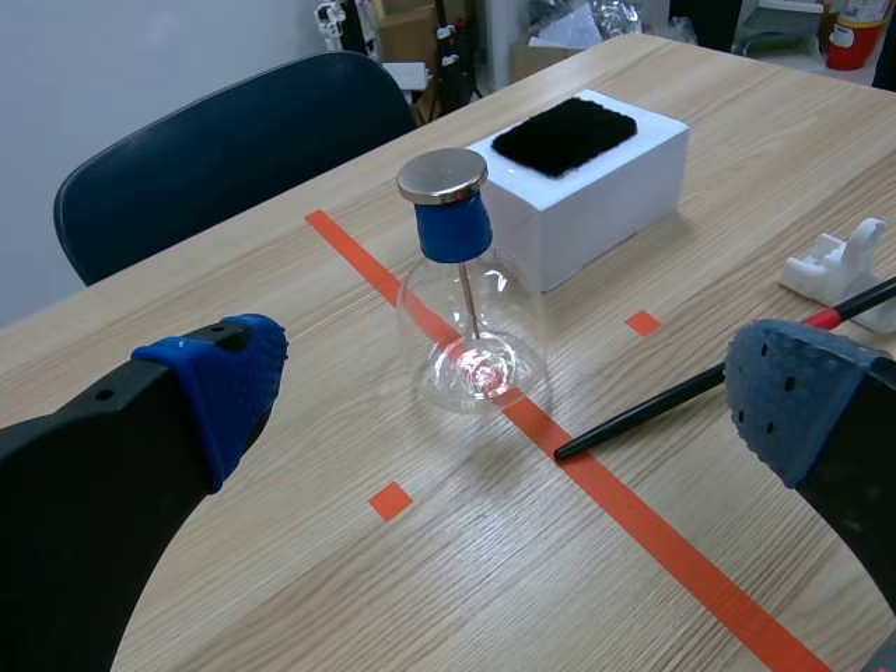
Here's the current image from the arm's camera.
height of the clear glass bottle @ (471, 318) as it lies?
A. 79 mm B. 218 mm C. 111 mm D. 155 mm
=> D. 155 mm
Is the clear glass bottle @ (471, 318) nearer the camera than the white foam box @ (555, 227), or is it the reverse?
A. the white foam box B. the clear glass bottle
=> B. the clear glass bottle
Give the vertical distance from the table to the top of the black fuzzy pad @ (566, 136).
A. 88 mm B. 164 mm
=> A. 88 mm
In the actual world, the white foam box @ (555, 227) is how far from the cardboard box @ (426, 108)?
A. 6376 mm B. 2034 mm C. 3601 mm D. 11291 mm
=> B. 2034 mm
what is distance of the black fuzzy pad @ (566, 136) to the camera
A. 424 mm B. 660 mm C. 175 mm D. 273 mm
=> A. 424 mm
